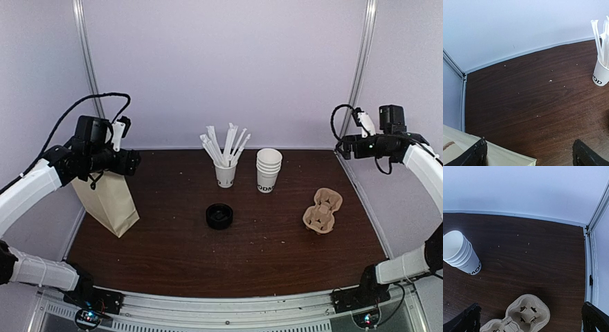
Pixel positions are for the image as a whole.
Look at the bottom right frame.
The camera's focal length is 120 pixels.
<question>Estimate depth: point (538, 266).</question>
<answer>The distance from the camera to point (538, 266) is 15.5 in.</answer>
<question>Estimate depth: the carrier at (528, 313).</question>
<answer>The distance from the camera to the carrier at (528, 313) is 12.3 in.</answer>
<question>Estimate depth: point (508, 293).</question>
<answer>The distance from the camera to point (508, 293) is 13.8 in.</answer>
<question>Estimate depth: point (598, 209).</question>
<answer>The distance from the camera to point (598, 209) is 15.4 in.</answer>
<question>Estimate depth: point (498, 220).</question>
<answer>The distance from the camera to point (498, 220) is 19.9 in.</answer>
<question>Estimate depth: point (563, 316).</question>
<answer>The distance from the camera to point (563, 316) is 12.0 in.</answer>
